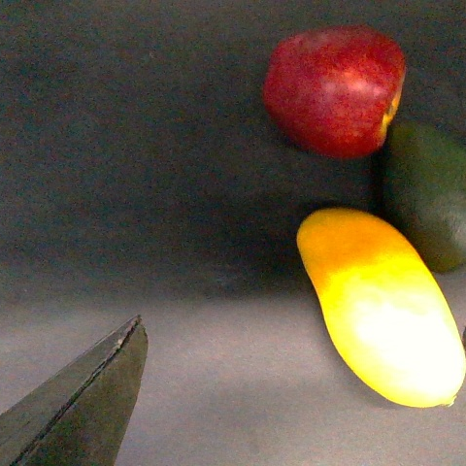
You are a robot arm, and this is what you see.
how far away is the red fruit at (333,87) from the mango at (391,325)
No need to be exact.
5 in or so.
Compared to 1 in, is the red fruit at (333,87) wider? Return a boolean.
true
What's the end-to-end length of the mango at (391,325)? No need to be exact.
4 in end to end.
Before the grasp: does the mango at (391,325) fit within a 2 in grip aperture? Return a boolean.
false
